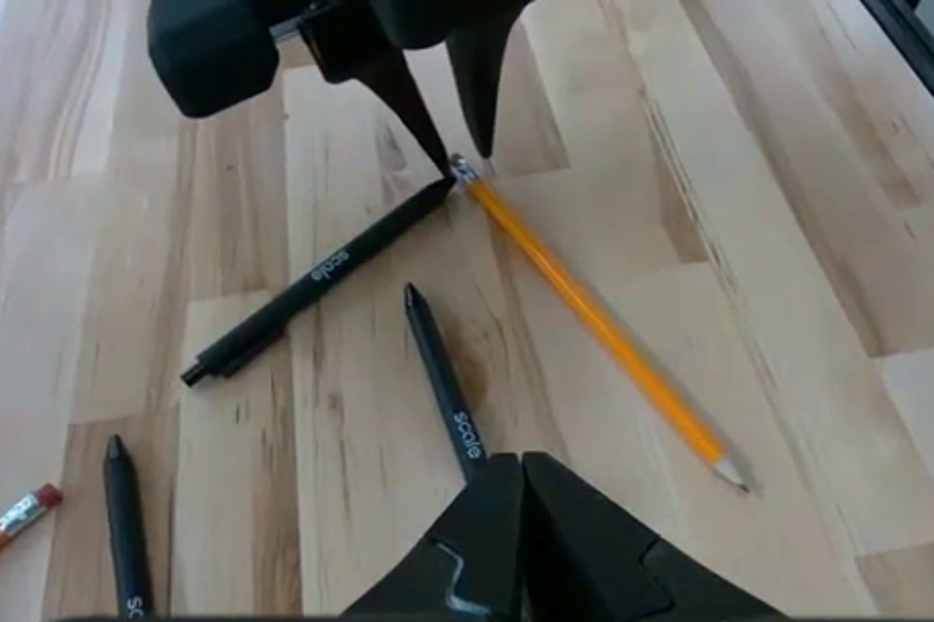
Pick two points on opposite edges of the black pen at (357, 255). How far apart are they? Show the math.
True span ≈ 14.2 cm
Opposite edges: (190, 384), (454, 181)
Span in the image = sqrt((454 - 190)^2 + (384 - 181)^2) = 333 px
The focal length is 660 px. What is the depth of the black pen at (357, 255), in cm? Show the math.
Distance from the camera = focal length * true span / span in the image = 660 * 14.2 / 333 = 28.1 cm
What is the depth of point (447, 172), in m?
0.30
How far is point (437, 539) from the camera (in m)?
0.07
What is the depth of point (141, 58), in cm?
35.8
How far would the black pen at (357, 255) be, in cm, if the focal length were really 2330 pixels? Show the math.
Distance from the camera = focal length * true span / span in the image = 2330 * 14.2 / 333 = 99.4 cm
